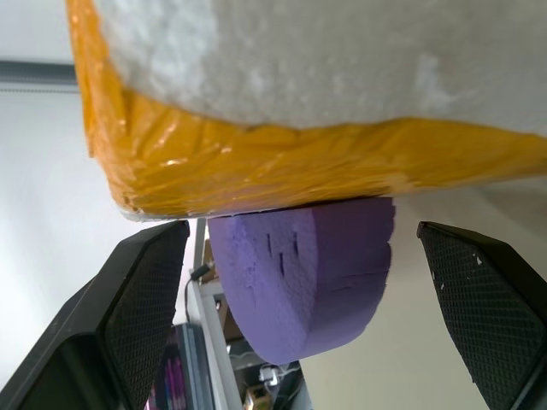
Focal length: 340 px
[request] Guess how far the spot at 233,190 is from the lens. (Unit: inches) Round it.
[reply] Approximately 3 inches.
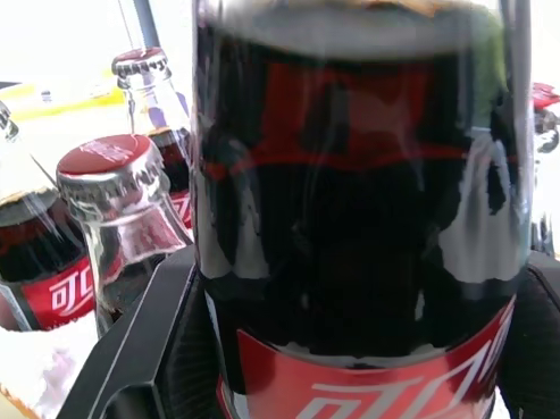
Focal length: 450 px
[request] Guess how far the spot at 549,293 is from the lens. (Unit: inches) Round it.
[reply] Approximately 3 inches.
